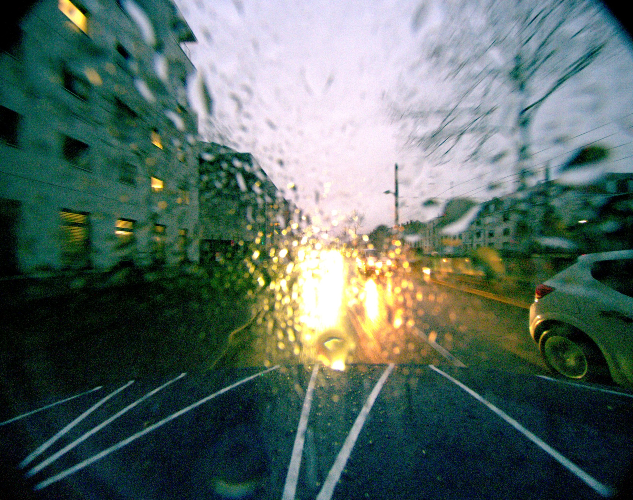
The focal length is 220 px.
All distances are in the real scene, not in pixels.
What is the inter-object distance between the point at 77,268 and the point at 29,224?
2.84 m

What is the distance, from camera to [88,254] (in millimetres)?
11508

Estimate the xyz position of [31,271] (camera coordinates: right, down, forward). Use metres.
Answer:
(-11.80, 0.79, 9.17)

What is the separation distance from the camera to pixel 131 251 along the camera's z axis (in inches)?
559

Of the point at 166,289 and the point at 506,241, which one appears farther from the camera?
the point at 506,241

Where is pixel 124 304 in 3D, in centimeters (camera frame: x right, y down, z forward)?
(-514, 139, 593)

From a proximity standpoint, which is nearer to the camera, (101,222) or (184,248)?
(101,222)

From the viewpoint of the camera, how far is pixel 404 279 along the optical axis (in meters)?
11.4

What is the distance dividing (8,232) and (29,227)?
3.12 feet

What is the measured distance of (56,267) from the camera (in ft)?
32.9

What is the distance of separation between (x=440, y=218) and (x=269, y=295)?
81.8 metres

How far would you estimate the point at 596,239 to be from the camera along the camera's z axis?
4762mm

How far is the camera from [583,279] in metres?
2.50

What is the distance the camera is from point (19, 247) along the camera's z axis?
890 cm

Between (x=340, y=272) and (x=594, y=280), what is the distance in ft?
44.5

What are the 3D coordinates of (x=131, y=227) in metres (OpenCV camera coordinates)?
(-11.91, -1.57, 14.17)

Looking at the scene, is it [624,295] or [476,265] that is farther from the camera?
[476,265]

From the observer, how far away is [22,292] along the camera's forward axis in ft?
23.2

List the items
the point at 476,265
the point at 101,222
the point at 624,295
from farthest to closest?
1. the point at 101,222
2. the point at 476,265
3. the point at 624,295

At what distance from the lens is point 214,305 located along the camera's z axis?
667 cm

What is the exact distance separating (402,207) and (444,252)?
4297 centimetres

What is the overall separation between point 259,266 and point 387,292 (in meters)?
13.3

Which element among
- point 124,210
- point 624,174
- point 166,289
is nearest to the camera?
point 166,289
